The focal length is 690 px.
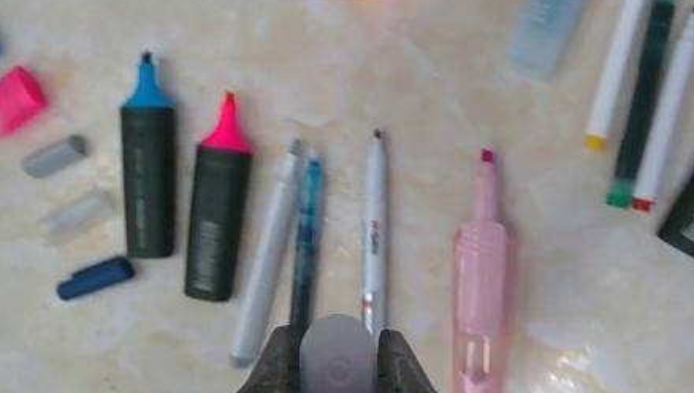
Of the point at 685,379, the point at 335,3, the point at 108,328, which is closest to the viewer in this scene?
the point at 685,379

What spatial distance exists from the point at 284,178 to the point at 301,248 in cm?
3.3

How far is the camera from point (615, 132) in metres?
0.294

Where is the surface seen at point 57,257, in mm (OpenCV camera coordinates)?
(-151, 32, 361)

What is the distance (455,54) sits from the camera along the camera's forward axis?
0.312 meters

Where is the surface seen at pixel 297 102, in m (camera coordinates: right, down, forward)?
(-0.023, -0.044, 0.330)

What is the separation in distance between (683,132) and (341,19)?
15.9 cm

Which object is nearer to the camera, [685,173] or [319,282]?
[685,173]

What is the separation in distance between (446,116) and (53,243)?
214 millimetres

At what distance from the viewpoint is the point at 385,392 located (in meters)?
0.106

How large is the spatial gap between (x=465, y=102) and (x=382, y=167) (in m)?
0.047

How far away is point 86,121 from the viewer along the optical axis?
1.174 ft

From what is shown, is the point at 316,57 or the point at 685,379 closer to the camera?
the point at 685,379

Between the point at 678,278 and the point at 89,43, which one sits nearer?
the point at 678,278

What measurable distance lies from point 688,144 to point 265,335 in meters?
0.210

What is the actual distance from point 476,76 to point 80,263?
0.221 metres

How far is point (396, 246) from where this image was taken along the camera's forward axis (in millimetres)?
317

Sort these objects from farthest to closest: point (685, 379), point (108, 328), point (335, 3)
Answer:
point (108, 328)
point (335, 3)
point (685, 379)

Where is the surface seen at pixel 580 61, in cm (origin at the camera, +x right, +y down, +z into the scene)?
(10.1, -5.8, 29.9)

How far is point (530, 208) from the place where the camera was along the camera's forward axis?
0.994ft

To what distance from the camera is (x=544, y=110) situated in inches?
11.90

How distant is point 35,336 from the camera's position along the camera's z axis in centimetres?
36.4

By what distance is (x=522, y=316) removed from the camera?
30.3 centimetres
